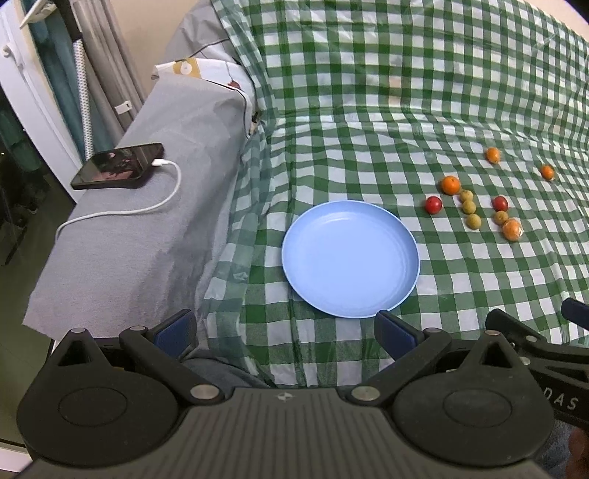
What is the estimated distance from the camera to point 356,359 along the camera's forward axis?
31.6 centimetres

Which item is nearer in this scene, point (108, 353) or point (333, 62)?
point (108, 353)

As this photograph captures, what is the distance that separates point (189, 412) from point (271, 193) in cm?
44.2

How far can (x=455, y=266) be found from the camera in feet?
1.206

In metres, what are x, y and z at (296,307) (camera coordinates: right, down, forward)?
(0.013, 0.081, 0.359)

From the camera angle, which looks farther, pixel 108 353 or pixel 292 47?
pixel 292 47

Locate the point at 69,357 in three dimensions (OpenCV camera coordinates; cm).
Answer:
(-7.4, 3.8, 6.5)

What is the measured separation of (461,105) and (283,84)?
488mm

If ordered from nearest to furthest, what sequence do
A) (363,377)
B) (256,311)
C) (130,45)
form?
1. (363,377)
2. (256,311)
3. (130,45)

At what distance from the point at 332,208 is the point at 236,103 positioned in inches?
11.56

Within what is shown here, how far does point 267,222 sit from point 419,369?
0.371m

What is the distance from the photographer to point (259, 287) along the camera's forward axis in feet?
1.255

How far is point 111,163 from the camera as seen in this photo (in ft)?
1.061

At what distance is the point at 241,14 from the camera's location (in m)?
0.464

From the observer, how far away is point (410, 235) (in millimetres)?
383

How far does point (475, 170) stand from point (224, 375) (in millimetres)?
608

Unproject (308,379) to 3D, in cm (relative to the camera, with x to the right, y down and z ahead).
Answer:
(2.7, 16.4, 30.9)

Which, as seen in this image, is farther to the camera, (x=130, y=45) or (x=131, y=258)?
(x=130, y=45)

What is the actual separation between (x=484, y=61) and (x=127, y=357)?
87.0 cm

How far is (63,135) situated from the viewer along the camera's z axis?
670 millimetres

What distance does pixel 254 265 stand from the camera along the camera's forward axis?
39.4 cm

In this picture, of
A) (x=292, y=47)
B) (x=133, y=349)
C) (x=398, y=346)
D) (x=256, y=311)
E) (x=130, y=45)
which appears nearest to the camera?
(x=133, y=349)

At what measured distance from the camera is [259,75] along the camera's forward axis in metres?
0.543
